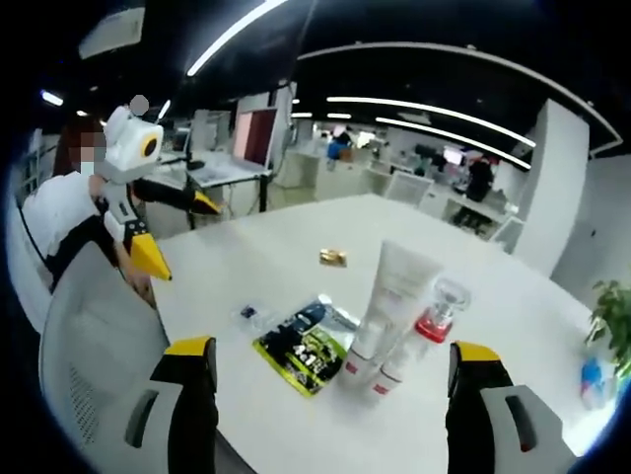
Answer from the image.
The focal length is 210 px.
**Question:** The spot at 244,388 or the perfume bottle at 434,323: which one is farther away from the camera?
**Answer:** the spot at 244,388

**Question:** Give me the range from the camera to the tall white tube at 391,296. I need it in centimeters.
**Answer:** ~19.0 centimetres

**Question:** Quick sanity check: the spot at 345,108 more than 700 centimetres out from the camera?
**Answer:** no

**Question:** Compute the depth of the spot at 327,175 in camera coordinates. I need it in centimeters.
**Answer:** ~289.1 centimetres

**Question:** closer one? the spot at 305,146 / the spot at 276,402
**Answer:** the spot at 276,402

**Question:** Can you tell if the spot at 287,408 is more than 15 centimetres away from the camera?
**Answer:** yes

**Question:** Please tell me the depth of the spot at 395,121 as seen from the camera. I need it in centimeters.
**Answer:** ~381.1 centimetres

